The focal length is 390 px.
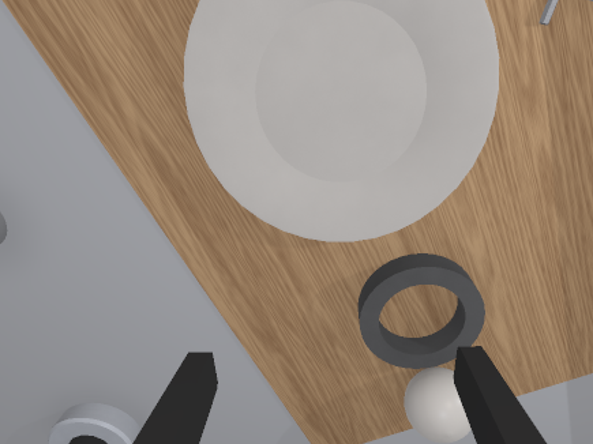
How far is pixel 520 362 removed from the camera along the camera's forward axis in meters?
0.369

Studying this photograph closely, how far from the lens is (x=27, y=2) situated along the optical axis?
0.285m

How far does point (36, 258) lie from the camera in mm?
367

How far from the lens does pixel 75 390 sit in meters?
0.428

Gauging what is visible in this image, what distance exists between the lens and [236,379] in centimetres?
40.6

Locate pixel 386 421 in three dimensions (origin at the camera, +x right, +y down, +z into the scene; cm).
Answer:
(10.1, 22.1, 41.3)

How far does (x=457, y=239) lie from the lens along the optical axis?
0.323m

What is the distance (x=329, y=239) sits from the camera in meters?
0.314

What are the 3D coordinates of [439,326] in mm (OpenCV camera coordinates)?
(139, 101, 359)

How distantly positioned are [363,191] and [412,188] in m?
0.038

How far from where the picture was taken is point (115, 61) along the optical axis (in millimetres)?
294

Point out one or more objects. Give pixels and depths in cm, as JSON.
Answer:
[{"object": "ball", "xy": [435, 406], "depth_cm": 32.6}, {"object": "plate", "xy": [341, 74], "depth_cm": 27.9}]
